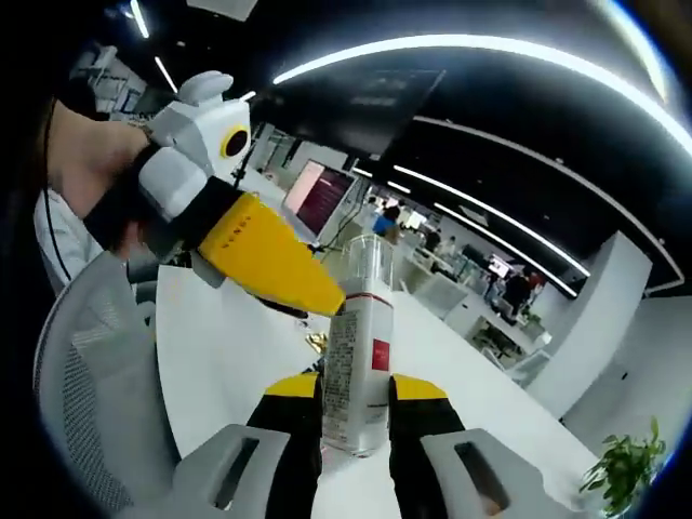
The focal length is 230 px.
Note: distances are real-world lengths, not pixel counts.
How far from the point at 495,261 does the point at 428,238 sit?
5.856 feet

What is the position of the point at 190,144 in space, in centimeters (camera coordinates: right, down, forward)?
(-10.0, -7.3, 9.0)

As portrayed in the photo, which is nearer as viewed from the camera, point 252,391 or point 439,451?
point 439,451

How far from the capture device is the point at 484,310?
247.4 cm

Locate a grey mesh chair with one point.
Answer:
(97, 378)

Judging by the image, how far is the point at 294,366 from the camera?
15.67 inches

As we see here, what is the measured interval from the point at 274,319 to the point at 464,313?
218.3 cm

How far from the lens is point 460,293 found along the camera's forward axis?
1.898 m

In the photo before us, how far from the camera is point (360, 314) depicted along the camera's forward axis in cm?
11.4

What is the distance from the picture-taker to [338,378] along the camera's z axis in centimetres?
10.0

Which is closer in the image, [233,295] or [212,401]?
[212,401]

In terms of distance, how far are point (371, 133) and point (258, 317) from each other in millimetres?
547

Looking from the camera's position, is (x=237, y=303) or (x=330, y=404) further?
(x=237, y=303)

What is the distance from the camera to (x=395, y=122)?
0.494 m

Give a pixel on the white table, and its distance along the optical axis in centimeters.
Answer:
(238, 358), 33.6 centimeters

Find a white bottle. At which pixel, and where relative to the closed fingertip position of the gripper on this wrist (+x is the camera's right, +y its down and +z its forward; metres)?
(356, 358), offset (-0.014, -0.013, -0.025)

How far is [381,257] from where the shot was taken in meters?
0.135

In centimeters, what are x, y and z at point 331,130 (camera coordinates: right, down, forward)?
(-10.1, -47.2, 66.7)

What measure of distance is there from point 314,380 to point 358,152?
0.598 meters

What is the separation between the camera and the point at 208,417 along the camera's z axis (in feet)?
0.676
